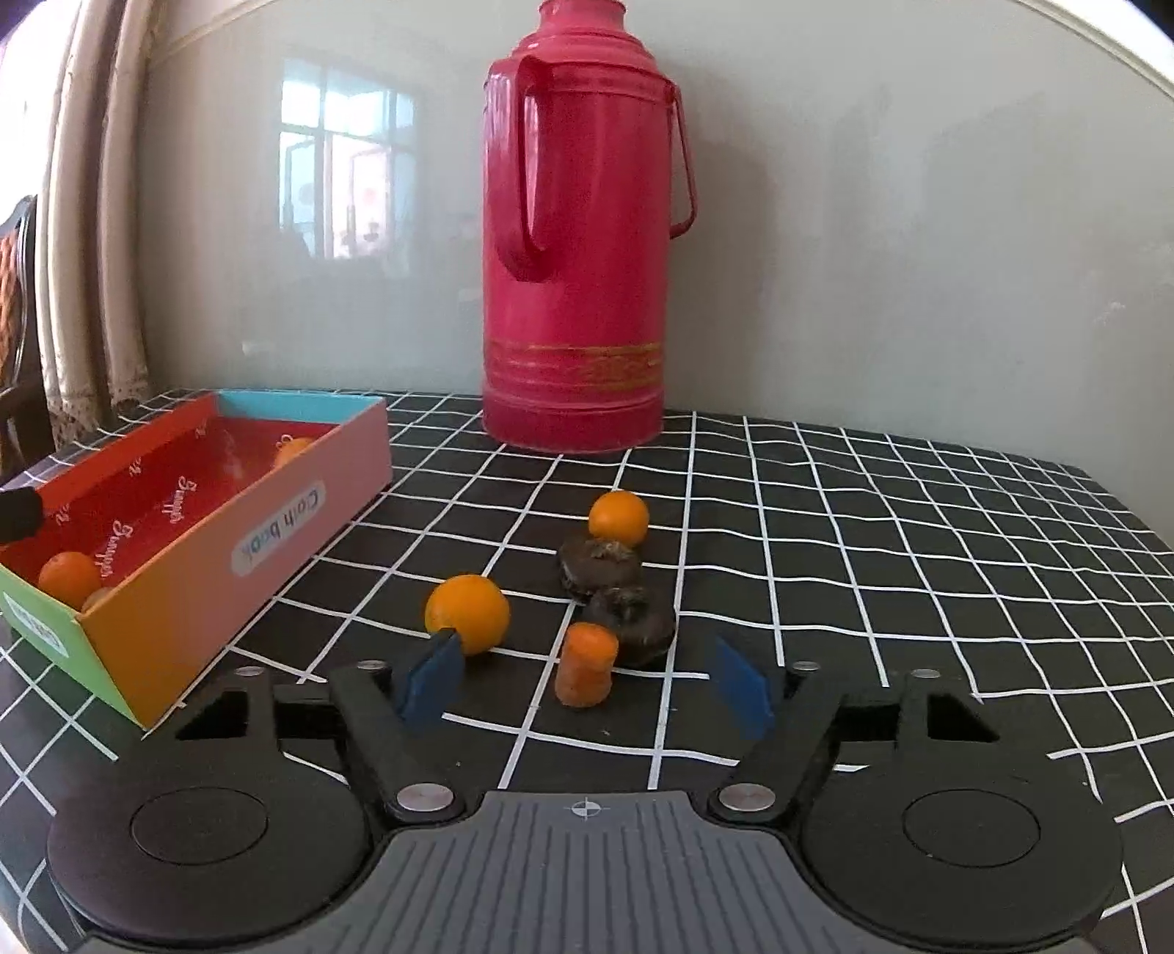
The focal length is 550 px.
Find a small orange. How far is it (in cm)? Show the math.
Position in the image: (617, 514)
Edge pixels: (590, 508), (648, 525)
Span in pixels = √((648 - 590)² + (525 - 508)²) = 60 px
Actual span ≈ 3.0 cm
Depth = focal length · actual span / span in pixels = 550 · 3.0 / 60 = 27.5 cm
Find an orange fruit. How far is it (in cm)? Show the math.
Position in the image: (467, 604)
Edge pixels: (434, 590), (504, 634)
Span in pixels = √((504 - 434)² + (634 - 590)²) = 83 px
Actual span ≈ 3.2 cm
Depth = focal length · actual span / span in pixels = 550 · 3.2 / 83 = 21.2 cm
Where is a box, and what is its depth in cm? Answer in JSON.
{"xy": [193, 531], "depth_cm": 18.1}
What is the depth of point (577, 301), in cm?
36.2
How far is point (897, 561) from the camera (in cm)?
28.1
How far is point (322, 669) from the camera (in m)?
0.201
